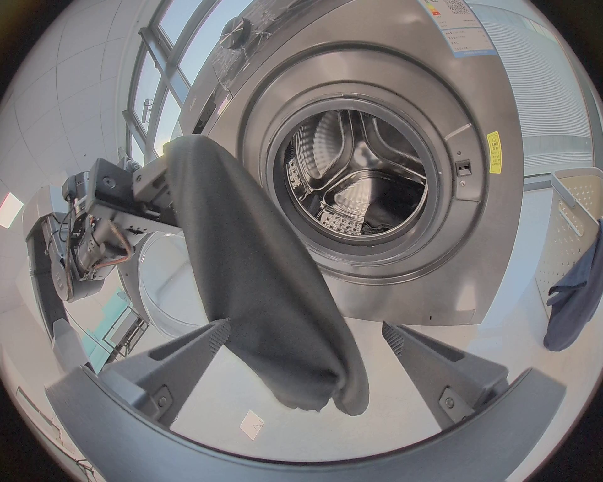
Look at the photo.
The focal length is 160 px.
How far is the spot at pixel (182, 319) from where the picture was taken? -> It's roughly 363 mm from the lens.
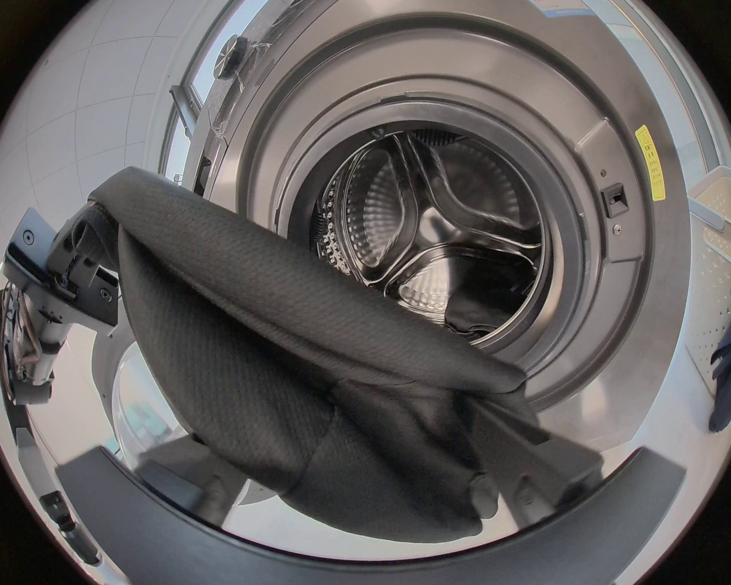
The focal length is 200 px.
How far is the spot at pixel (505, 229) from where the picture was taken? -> It's roughly 351 mm from the lens.
